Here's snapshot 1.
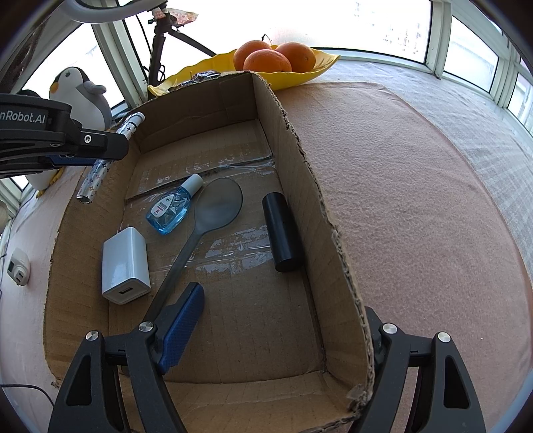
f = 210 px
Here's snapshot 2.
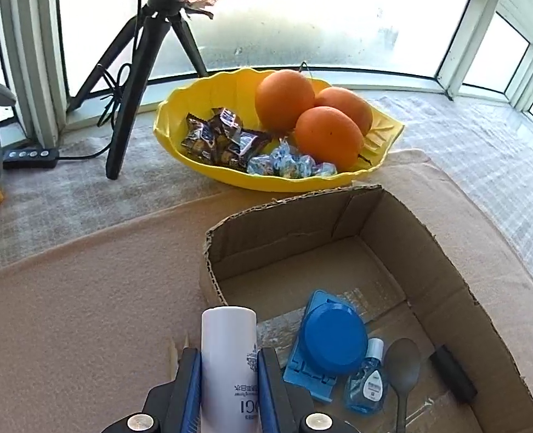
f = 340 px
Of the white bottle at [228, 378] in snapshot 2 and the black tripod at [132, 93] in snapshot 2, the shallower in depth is the white bottle.
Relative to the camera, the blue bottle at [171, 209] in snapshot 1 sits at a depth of fourteen centimetres.
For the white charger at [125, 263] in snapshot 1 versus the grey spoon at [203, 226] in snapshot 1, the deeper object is the grey spoon.
